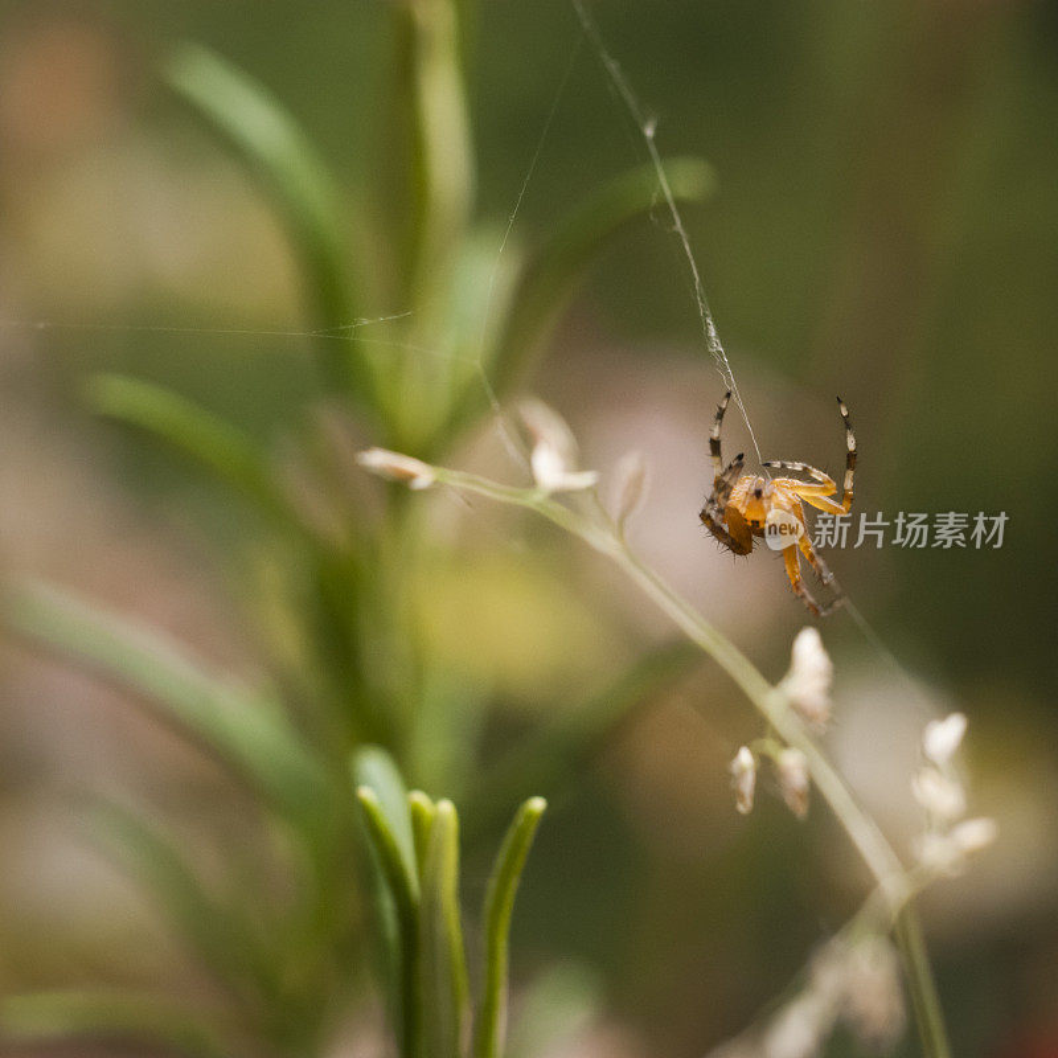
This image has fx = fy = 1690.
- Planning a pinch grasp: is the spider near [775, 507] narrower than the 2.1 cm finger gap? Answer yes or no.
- yes
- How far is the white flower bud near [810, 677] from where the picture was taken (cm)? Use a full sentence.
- The white flower bud near [810, 677] appears at a camera distance of 9.6 cm.
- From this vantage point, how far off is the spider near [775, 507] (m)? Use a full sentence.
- The depth of the spider near [775, 507] is 0.105 m.
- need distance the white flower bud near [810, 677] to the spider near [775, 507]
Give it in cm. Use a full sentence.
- The estimated distance from the spider near [775, 507] to the white flower bud near [810, 677] is 1.4 cm.
